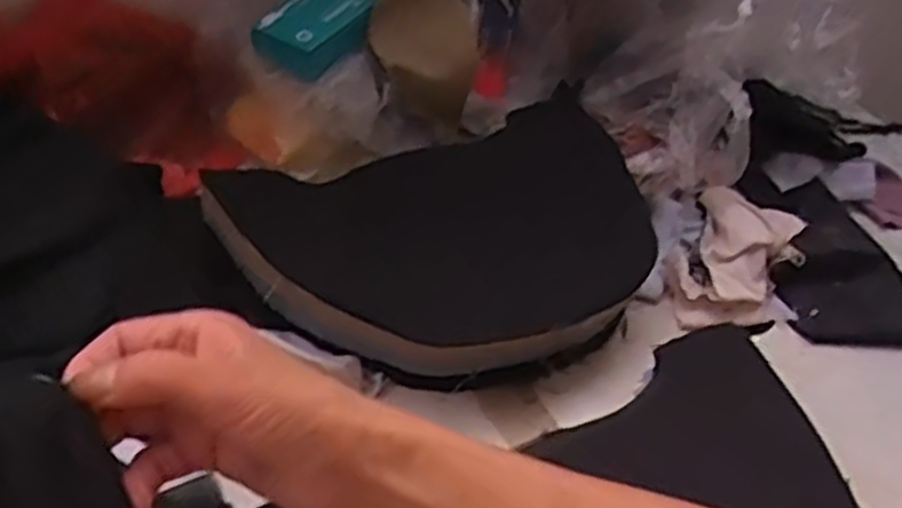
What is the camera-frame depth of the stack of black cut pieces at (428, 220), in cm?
59.7
